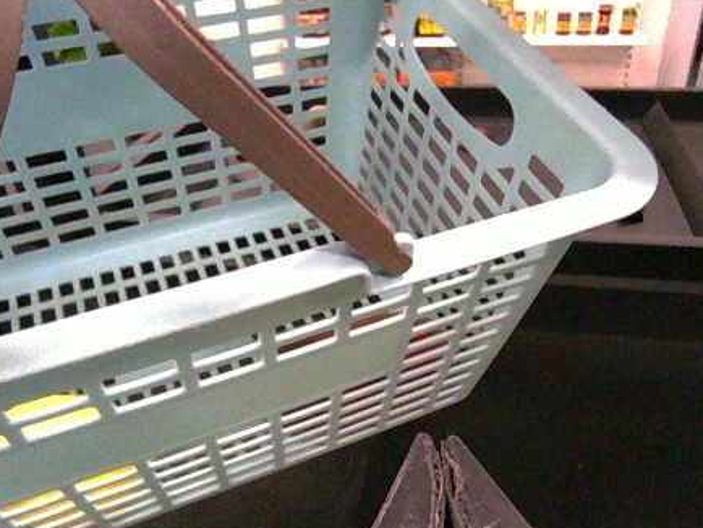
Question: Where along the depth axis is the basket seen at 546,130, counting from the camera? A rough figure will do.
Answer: Roughly 29 cm

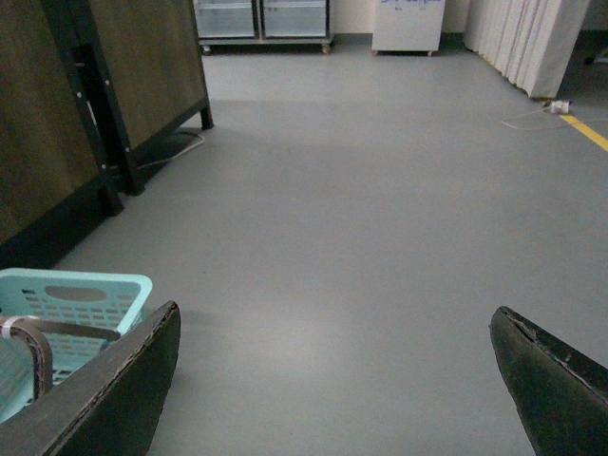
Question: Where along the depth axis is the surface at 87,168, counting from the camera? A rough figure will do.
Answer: Roughly 100 cm

